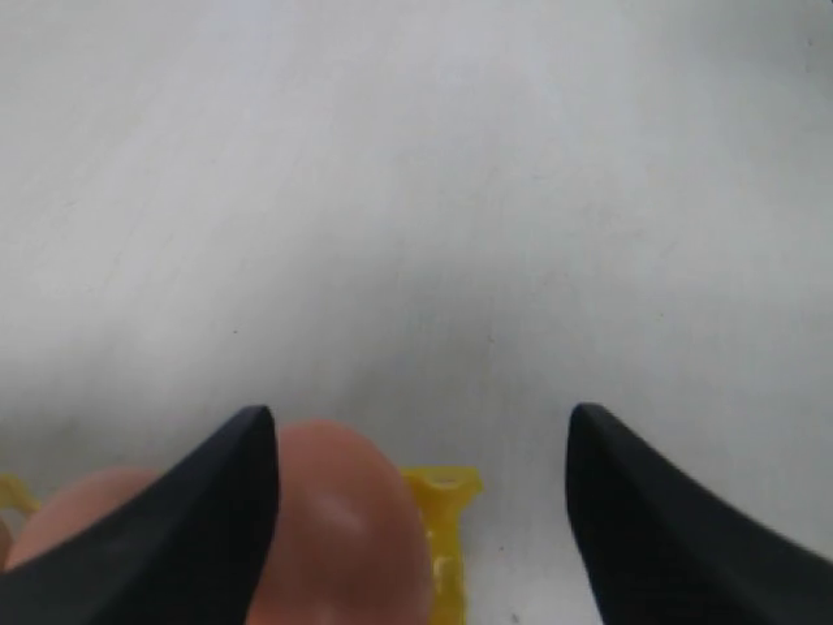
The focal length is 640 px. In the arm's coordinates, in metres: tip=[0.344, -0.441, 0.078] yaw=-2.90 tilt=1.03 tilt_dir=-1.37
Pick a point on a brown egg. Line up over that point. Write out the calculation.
Brown egg: at (348, 563)
Where the gripper would land: (407, 519)
Offset right in the image ≈ -0.013 m
Offset up in the image ≈ -0.010 m
Image right, in the arm's axes = (cos(yaw), sin(yaw)) = (cos(-2.90), sin(-2.90)) = (-0.971, -0.239)
Image up, in the arm's axes = (-sin(yaw), cos(yaw)) = (0.239, -0.971)
Move = offset right * image right + offset up * image up = -0.013 * (-0.971, -0.239) + (-0.010) * (0.239, -0.971) = (0.010, 0.013) m
Target = tip + move = (0.344, -0.441) + (0.010, 0.013) = (0.354, -0.428) m
Distance to move = sqrt(0.010^2 + 0.013^2) = 0.016 m
Lined up to begin with (within 0.02 m)? 0.016 < 0.02, so yes
